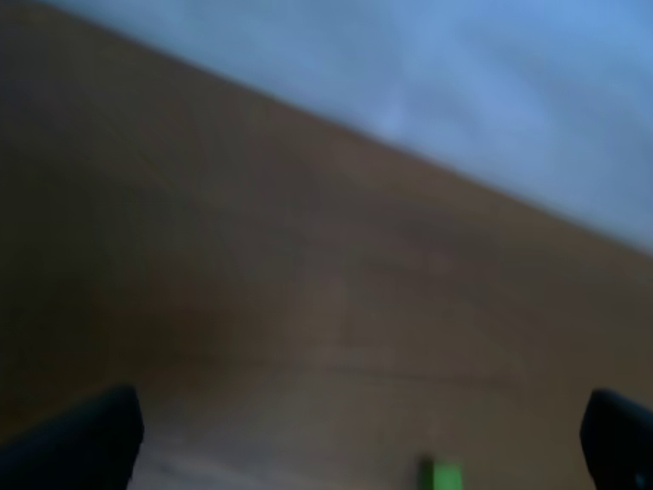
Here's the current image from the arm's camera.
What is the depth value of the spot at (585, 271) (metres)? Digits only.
0.598

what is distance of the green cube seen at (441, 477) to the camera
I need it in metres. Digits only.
0.372

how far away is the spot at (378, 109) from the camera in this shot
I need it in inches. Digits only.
21.3

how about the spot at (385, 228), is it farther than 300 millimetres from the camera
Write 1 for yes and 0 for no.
1

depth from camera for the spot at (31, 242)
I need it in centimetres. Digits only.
37.0

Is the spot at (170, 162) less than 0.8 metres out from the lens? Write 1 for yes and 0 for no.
1

